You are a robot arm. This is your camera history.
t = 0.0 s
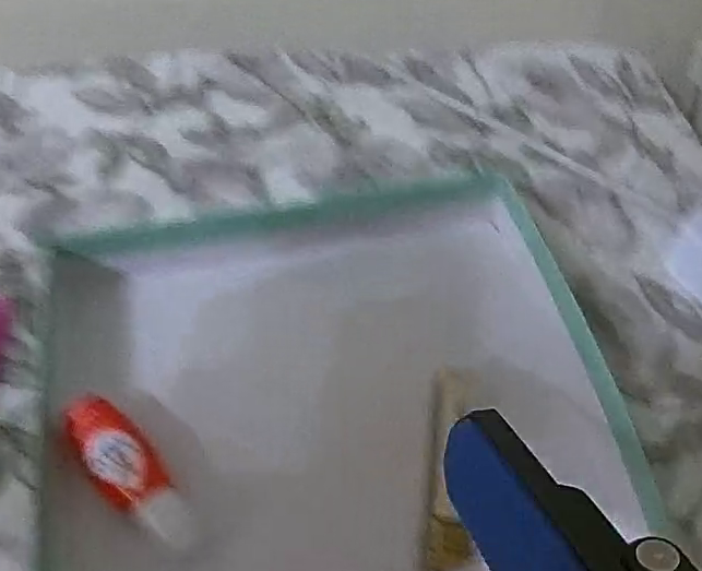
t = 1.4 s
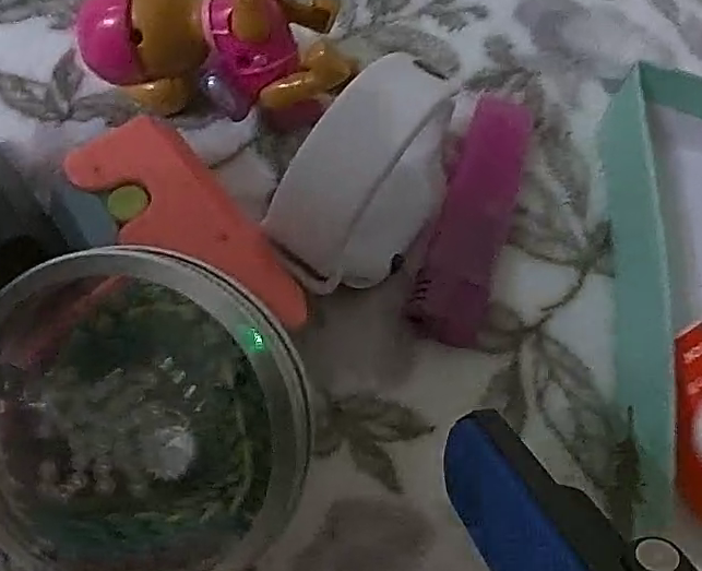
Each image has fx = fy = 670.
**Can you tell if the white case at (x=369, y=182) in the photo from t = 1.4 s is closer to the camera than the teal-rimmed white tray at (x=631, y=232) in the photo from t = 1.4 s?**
yep

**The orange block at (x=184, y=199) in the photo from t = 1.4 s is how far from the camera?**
I'd say 15.7 centimeters.

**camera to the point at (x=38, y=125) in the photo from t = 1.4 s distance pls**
Somewhere near 18.1 centimeters.

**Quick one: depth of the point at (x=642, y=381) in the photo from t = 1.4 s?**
Estimated at 16.1 centimeters.

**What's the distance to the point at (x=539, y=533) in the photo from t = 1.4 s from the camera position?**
8.9 centimeters or so.

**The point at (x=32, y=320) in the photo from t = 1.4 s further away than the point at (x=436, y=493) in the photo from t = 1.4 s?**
nope

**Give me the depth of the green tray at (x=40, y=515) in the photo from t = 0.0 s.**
Somewhere near 22.6 centimeters.

